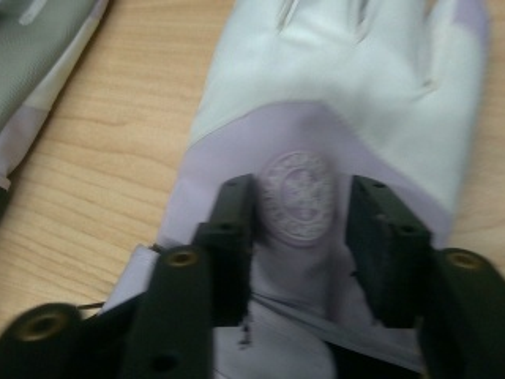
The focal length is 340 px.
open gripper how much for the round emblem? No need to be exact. Close to 2 centimeters.
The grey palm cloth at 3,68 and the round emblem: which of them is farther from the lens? It would be the grey palm cloth.
